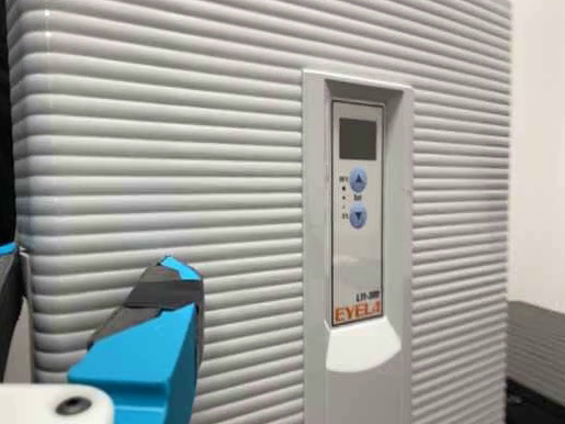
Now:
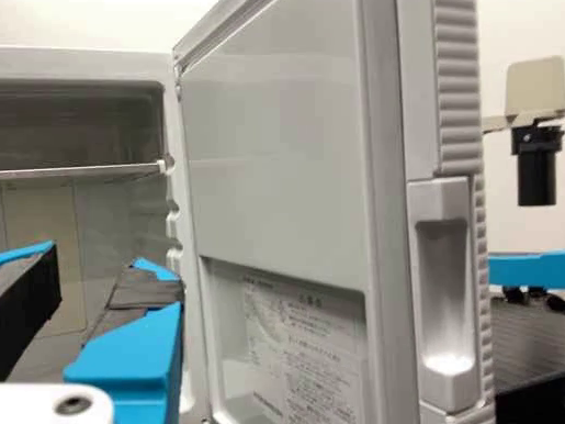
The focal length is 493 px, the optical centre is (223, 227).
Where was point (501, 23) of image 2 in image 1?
out of view
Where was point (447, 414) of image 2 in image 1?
out of view
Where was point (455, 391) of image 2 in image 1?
out of view
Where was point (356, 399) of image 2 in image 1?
out of view
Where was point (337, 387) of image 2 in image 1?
out of view
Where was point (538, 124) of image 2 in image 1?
out of view
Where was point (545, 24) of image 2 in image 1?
out of view
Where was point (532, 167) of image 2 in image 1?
out of view
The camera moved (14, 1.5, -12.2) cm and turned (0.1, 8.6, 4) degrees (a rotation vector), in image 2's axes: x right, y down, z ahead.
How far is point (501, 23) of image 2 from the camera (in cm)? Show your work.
In image 1: out of view, so can't triangulate
Depth by eye ≈ 81.5 cm
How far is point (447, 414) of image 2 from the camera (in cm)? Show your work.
In image 1: out of view, so can't triangulate
Depth by eye ≈ 21.1 cm
